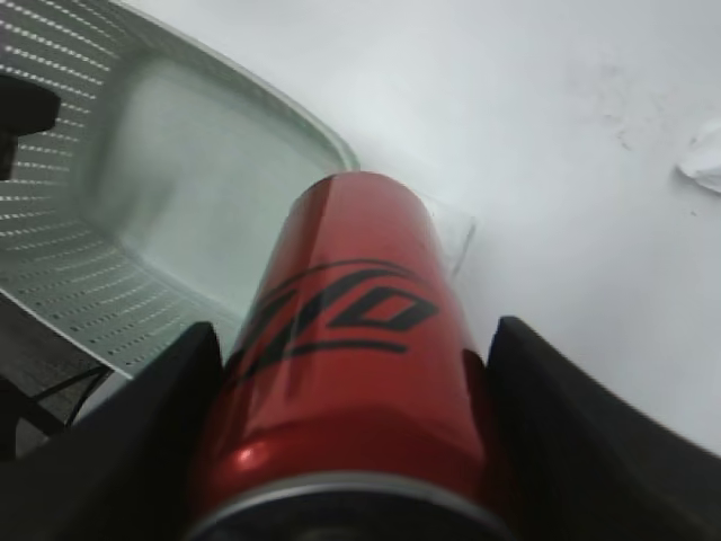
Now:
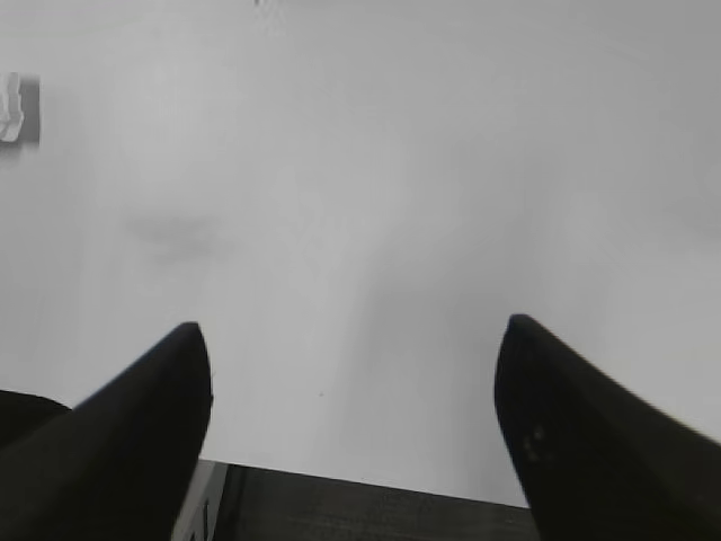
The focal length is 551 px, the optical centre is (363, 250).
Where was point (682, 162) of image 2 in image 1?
out of view
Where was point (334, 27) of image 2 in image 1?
out of view
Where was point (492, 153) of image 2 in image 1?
out of view
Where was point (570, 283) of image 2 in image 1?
out of view
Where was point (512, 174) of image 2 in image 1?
out of view
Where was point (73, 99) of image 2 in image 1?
[502, 242]
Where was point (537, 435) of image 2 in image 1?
on the gripper
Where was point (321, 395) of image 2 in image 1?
out of view
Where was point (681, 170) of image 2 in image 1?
out of view
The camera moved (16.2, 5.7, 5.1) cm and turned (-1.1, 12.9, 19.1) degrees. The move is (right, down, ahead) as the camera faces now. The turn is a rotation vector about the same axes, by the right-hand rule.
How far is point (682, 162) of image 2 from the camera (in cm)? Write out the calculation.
In image 1: out of view, so can't triangulate
Depth ≈ 33.3 cm
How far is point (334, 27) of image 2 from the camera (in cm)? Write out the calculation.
In image 1: out of view, so can't triangulate
Depth ≈ 31.2 cm
